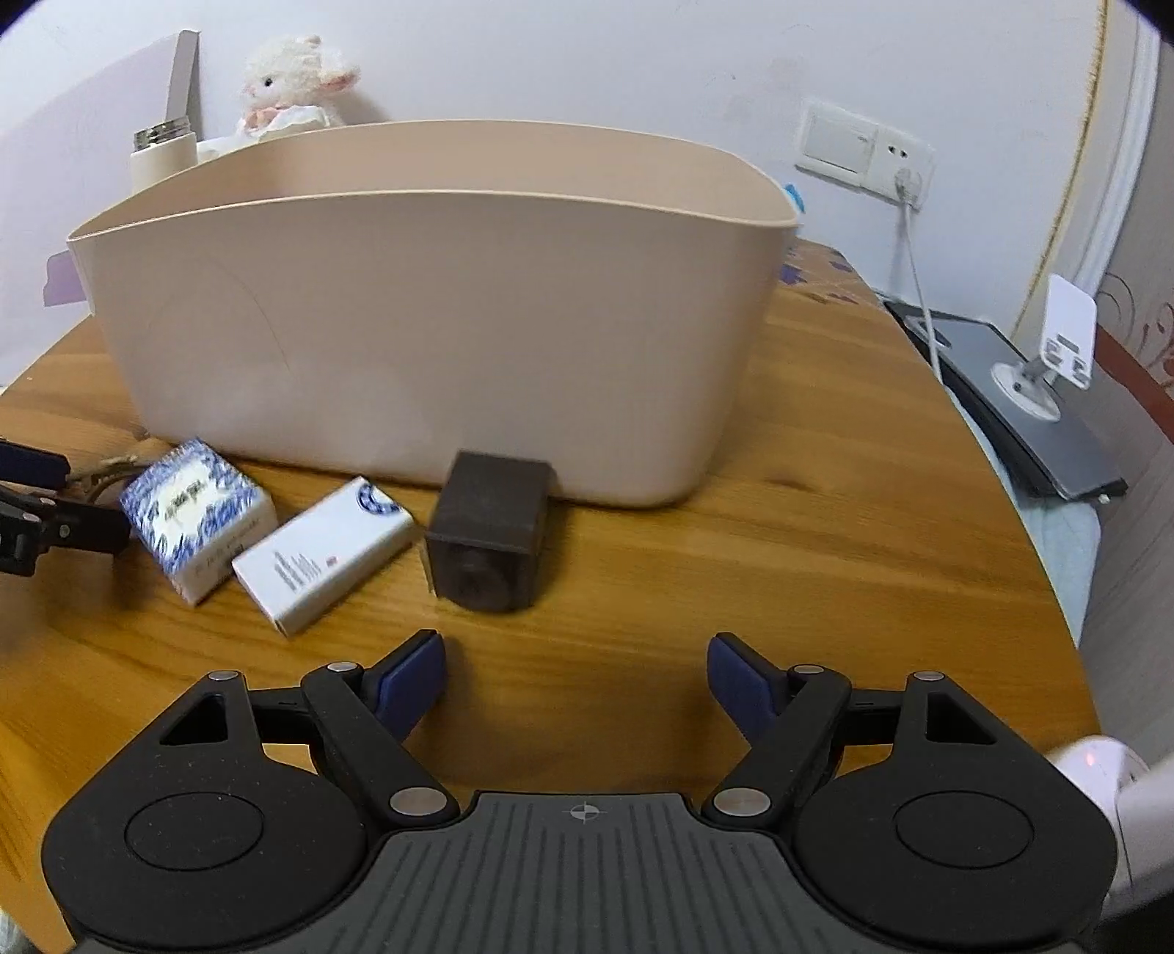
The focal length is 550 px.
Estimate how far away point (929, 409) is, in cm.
30.4
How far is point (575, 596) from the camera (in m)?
0.182
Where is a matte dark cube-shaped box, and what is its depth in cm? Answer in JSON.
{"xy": [489, 540], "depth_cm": 15.5}
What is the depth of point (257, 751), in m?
0.061
